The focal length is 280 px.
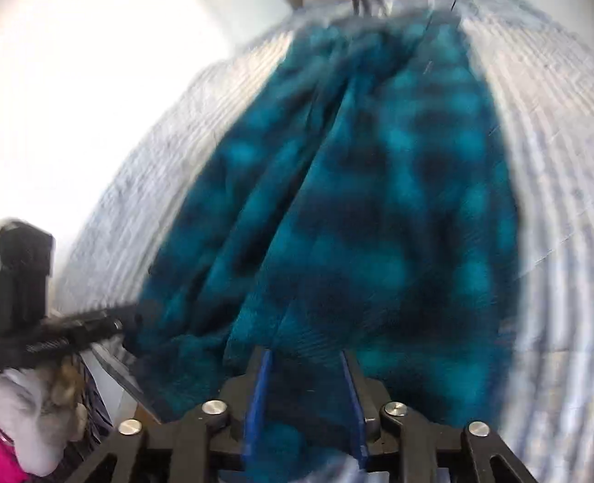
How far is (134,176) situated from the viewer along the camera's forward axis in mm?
468

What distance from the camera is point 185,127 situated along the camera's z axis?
485mm

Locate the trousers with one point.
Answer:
(367, 201)

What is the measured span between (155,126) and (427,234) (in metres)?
0.670

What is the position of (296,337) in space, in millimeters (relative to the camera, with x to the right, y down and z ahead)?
(0, 46, 128)

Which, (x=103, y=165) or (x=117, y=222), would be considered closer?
(x=117, y=222)

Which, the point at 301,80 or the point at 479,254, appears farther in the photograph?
the point at 301,80

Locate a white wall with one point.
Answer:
(68, 99)

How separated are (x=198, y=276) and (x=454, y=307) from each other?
0.171 meters

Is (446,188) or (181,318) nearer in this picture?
(446,188)

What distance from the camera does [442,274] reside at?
116 millimetres

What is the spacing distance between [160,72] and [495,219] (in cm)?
82.9

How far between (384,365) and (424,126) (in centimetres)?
14.9

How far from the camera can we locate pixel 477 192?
4.98 inches

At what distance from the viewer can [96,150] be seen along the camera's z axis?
52.3cm

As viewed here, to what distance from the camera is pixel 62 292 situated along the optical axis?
0.388 m

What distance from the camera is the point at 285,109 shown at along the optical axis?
0.301 meters

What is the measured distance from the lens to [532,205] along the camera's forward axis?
0.543 ft

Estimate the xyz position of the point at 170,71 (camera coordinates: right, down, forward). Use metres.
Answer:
(-0.351, -0.492, 0.632)
